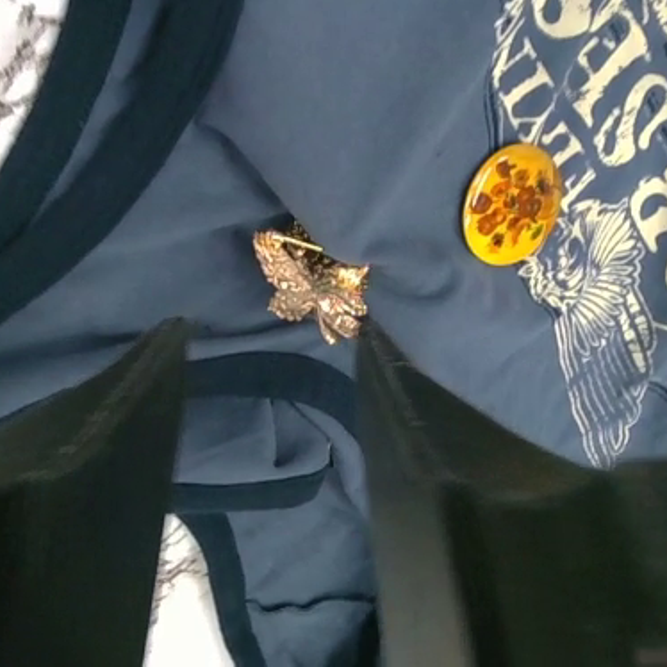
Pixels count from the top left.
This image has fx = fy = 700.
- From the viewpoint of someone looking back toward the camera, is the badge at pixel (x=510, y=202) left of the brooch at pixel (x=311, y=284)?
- Yes
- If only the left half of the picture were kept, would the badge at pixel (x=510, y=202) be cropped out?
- Yes
